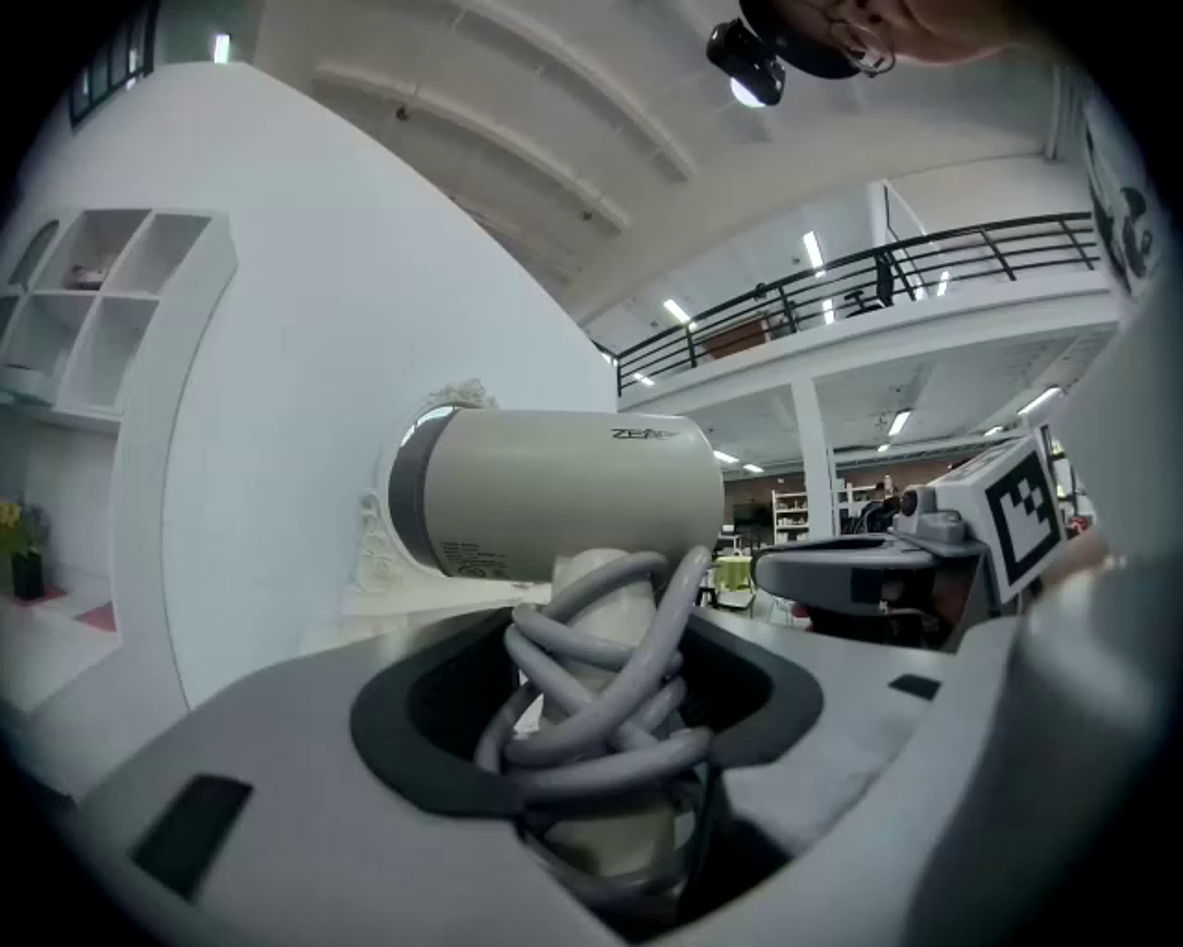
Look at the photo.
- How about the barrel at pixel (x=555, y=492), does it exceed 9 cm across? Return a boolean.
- false
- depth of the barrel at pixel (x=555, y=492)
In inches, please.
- ~3.8 in
